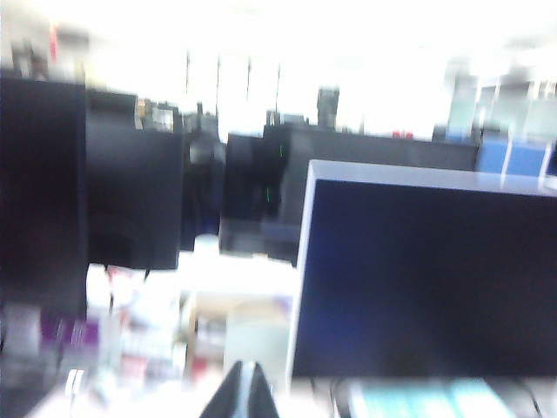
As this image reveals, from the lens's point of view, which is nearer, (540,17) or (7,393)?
(7,393)

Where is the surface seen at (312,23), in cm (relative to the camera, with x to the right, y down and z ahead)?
(24.9, -173.0, 366.8)

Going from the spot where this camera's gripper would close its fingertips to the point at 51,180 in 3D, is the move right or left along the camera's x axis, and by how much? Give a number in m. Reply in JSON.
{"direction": "left", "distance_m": 0.286}

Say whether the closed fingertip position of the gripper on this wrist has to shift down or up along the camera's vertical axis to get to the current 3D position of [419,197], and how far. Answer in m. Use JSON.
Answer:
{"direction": "up", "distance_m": 0.054}

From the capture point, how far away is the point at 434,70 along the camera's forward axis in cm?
381.3

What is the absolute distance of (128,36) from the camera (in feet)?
12.057

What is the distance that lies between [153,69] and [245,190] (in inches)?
132.47

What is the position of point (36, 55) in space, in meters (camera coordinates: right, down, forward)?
(-2.306, -1.435, 3.667)

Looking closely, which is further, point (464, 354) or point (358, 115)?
point (358, 115)

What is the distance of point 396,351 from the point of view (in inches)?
22.06

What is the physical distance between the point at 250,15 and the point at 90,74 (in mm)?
1598

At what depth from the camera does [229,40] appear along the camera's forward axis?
12.270 feet

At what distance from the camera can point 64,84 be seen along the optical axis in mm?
474

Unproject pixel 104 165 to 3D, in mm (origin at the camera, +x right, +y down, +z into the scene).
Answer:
(-352, -86, 767)

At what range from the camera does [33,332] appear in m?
0.743

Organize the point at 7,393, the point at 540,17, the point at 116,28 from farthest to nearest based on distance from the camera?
the point at 116,28 → the point at 540,17 → the point at 7,393

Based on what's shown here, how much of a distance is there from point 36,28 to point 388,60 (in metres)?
3.235

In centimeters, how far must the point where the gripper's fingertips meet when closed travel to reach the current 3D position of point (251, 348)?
72.9

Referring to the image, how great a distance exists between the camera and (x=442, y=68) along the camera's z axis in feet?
12.491

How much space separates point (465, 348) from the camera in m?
0.575

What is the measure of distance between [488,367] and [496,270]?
0.159m

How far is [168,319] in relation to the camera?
0.884 metres

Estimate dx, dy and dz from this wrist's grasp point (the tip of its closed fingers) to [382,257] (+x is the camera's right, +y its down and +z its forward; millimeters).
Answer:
(135, 23, 419)

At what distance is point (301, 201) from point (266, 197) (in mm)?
80

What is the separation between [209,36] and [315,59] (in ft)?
3.353

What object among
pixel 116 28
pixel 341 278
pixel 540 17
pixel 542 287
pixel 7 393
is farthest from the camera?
pixel 116 28

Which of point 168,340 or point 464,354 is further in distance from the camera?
point 168,340
